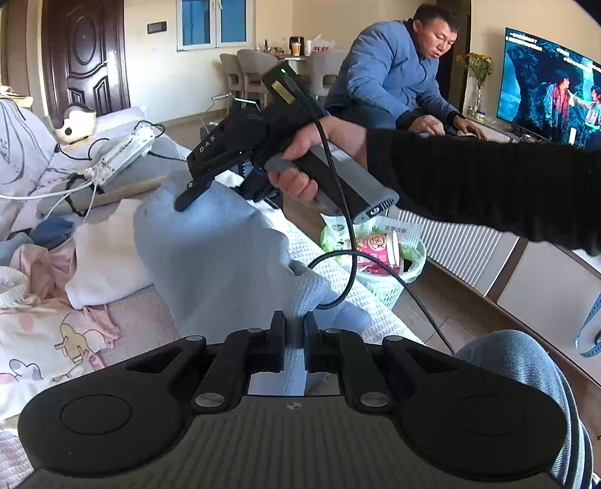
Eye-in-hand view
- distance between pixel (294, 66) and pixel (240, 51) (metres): 0.54
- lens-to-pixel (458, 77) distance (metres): 1.79
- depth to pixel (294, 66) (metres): 2.18
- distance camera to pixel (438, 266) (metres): 0.70
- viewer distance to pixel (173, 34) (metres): 2.29
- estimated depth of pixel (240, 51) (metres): 2.12
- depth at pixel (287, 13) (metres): 2.77
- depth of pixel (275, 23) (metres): 2.82
